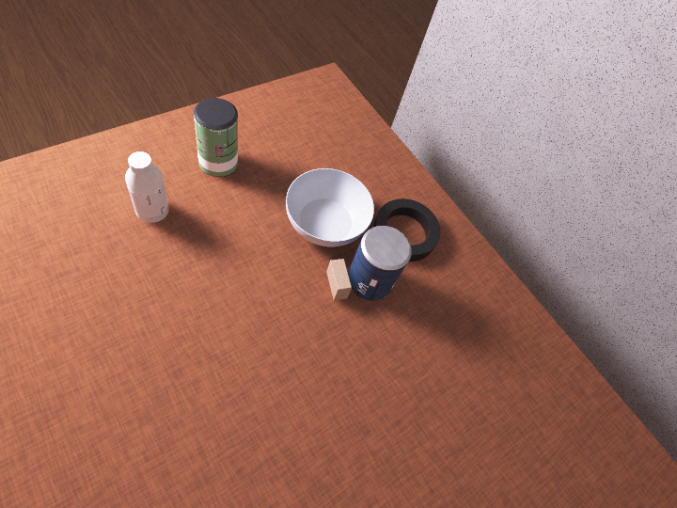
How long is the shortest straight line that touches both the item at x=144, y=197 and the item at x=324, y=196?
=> 184 mm
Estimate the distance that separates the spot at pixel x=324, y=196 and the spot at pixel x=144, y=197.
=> 294 mm
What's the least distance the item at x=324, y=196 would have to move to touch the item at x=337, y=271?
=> 25 mm
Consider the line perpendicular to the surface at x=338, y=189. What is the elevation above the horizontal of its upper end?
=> 37 deg
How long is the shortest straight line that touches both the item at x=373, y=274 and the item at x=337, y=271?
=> 7 mm
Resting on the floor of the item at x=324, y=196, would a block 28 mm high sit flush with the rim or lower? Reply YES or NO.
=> YES
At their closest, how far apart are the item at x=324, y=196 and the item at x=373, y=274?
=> 21 mm
